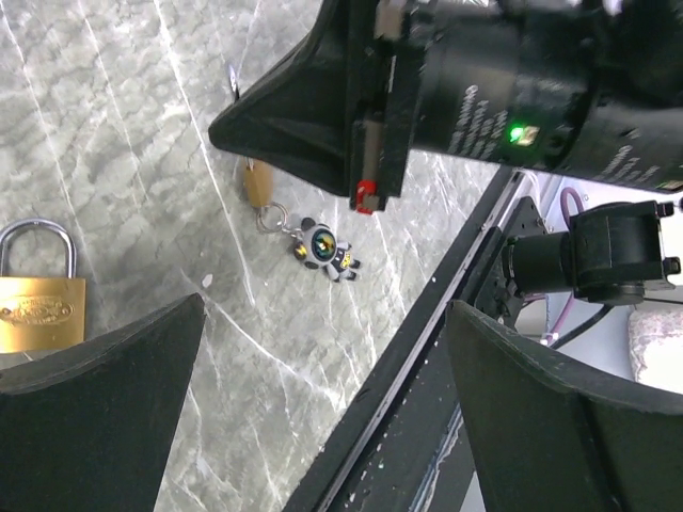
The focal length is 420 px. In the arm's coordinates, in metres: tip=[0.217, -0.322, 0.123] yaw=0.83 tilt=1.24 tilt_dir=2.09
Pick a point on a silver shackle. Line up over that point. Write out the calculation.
Silver shackle: at (27, 224)
Where the gripper would land: (198, 325)
Error right in the image ≈ -0.085 m
Error up in the image ≈ 0.038 m
Image right, in the arm's axes = (cos(yaw), sin(yaw)) = (cos(0.83), sin(0.83)) = (0.675, 0.738)
Image up, in the arm's axes = (-sin(yaw), cos(yaw)) = (-0.738, 0.675)
Move = error right × image right + error up × image up = -0.085 × (0.675, 0.738) + 0.038 × (-0.738, 0.675) = (-0.085, -0.037) m
New position = tip + move = (0.217, -0.322) + (-0.085, -0.037) = (0.132, -0.359) m
Distance to move = √((-0.085)² + (-0.037)²) = 0.093 m
Lined up before the move (within 0.02 m)? 0.093 ≥ 0.02, so no
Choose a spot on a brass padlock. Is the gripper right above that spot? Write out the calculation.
Brass padlock: at (41, 308)
Where the gripper would land: (198, 325)
Error right in the image ≈ -0.076 m
Error up in the image ≈ 0.001 m
Image right, in the arm's axes = (cos(yaw), sin(yaw)) = (cos(0.83), sin(0.83)) = (0.675, 0.738)
Image up, in the arm's axes = (-sin(yaw), cos(yaw)) = (-0.738, 0.675)
Move = error right × image right + error up × image up = -0.076 × (0.675, 0.738) + 0.001 × (-0.738, 0.675) = (-0.052, -0.055) m
New position = tip + move = (0.217, -0.322) + (-0.052, -0.055) = (0.165, -0.377) m
Distance to move = √((-0.052)² + (-0.055)²) = 0.076 m
Lined up (within 0.02 m)? 0.076 ≥ 0.02, so no
